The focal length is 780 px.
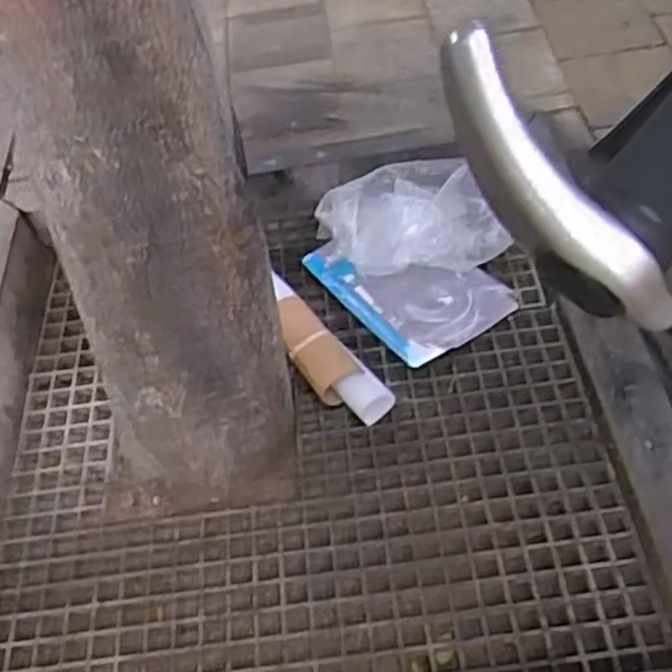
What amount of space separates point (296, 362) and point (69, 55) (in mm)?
662

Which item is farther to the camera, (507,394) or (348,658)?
(507,394)

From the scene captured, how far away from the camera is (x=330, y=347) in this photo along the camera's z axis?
127.7 cm

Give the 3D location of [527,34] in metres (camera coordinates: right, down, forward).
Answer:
(0.446, -0.704, 1.802)

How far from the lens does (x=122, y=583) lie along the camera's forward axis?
3.837ft

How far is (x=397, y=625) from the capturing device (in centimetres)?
108.3

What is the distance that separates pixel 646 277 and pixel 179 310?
2.749 ft

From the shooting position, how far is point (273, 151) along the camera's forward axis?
1.613m

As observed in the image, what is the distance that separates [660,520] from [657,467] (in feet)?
0.248

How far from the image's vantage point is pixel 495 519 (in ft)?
3.817

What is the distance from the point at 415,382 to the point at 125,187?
2.118 ft

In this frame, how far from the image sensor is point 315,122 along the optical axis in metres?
1.707

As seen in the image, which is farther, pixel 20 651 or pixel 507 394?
pixel 507 394

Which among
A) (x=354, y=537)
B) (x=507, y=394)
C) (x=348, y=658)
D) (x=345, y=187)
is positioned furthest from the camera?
(x=345, y=187)

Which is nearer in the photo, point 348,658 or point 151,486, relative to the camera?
point 348,658

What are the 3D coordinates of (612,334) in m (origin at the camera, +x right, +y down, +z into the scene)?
(0.429, -0.002, 1.200)

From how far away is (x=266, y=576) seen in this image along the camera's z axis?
3.787ft

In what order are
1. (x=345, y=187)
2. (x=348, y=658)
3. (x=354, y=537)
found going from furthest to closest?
(x=345, y=187), (x=354, y=537), (x=348, y=658)

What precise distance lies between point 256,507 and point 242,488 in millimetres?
44

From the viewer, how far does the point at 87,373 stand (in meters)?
1.413

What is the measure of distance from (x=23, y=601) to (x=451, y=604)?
2.081 feet

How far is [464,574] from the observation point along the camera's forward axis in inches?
44.01

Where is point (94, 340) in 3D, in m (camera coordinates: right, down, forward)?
(-0.319, 0.005, 1.034)
